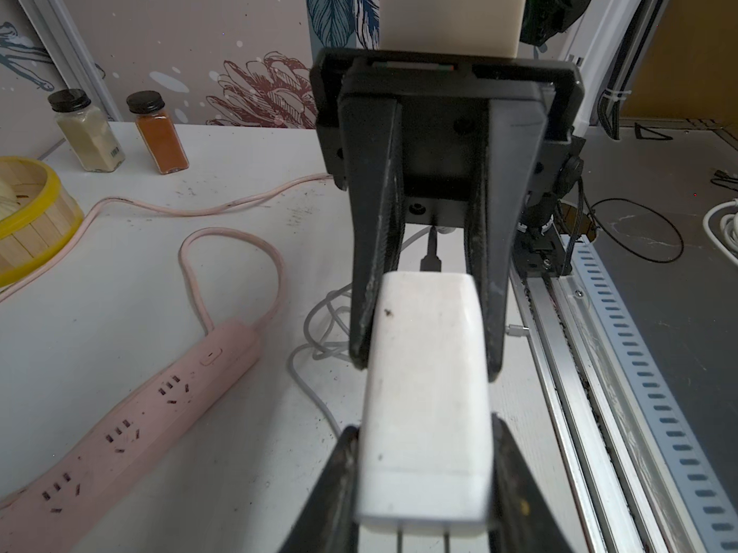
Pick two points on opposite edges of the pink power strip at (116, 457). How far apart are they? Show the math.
Physical span ≈ 5.2 cm
Opposite edges: (91, 430), (137, 479)
Span in pixels = √((137 − 91)² + (479 − 430)²) = 67 px
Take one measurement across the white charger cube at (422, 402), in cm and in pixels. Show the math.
Physical span ≈ 2.8 cm
Opposite edges: (364, 399), (489, 406)
Span in pixels = √((489 − 364)² + (406 − 399)²) = 125 px
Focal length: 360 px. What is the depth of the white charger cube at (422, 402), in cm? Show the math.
Depth = focal length × physical span / span in pixels = 360 × 2.8 / 125 = 8.1 cm
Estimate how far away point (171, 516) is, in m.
0.270
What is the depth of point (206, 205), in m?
0.514
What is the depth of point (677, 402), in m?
0.354
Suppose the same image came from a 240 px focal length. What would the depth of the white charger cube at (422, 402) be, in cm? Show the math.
Depth = focal length × physical span / span in pixels = 240 × 2.8 / 125 = 5.4 cm
